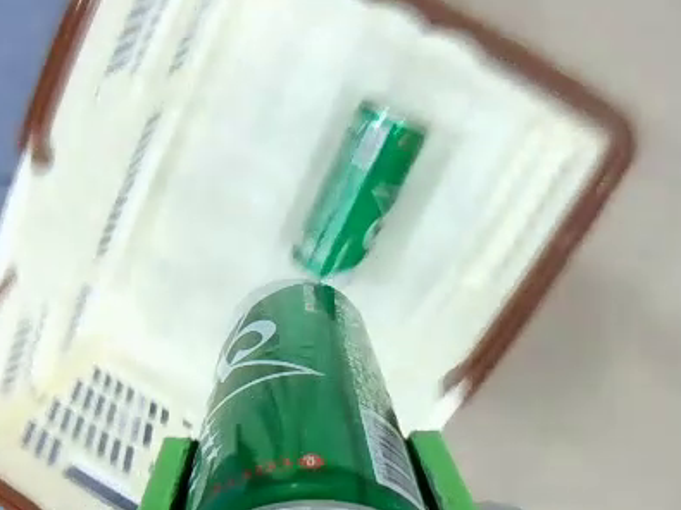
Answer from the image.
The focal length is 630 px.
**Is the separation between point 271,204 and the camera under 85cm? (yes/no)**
yes

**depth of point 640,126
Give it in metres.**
0.421m

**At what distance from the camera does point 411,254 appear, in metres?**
0.469m

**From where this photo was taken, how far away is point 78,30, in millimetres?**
260mm

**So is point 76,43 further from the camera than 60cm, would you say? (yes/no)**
no

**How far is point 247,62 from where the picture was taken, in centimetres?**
45.0cm

